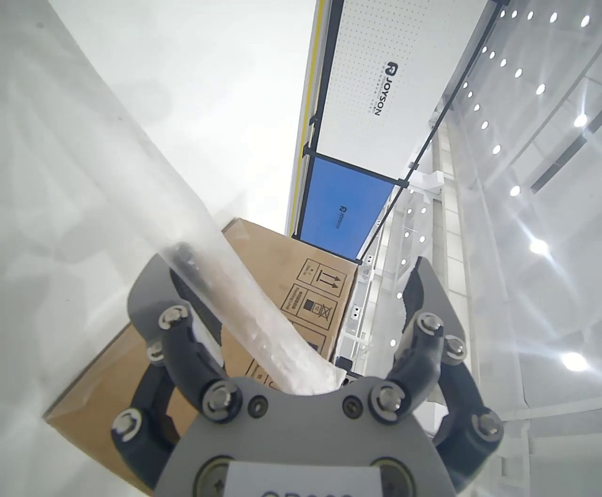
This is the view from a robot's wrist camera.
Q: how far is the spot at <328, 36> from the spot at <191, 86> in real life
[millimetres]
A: 2226
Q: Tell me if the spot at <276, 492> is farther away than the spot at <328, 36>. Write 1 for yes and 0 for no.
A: 0
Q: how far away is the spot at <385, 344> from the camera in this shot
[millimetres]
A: 6210
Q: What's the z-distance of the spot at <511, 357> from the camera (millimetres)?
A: 4145
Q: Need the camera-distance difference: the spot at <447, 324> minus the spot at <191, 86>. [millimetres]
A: -66
